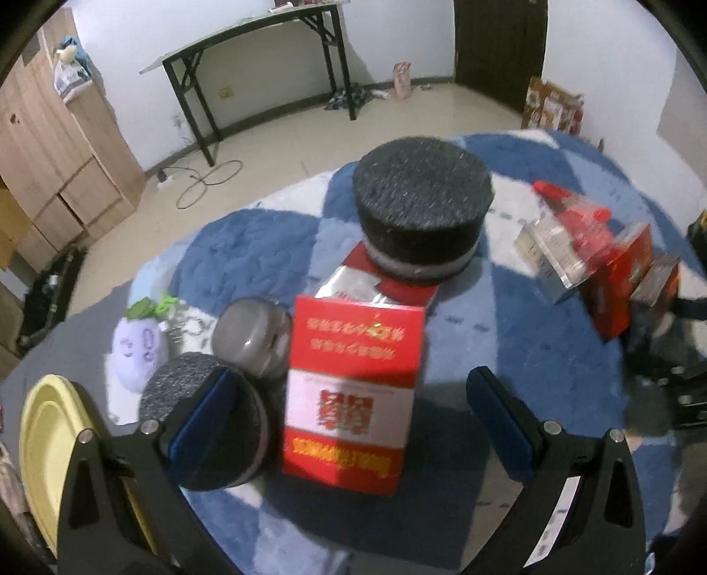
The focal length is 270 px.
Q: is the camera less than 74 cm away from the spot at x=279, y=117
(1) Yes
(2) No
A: (2)
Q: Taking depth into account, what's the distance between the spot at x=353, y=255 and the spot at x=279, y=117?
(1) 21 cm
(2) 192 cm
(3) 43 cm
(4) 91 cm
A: (2)
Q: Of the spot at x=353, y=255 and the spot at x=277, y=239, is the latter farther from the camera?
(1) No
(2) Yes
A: (2)
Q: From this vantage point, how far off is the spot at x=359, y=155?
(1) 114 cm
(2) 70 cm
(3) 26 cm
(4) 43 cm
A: (1)
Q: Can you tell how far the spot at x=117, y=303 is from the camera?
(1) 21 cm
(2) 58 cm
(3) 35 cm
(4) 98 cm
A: (1)
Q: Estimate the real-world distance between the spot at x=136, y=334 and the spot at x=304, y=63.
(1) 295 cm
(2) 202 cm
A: (2)
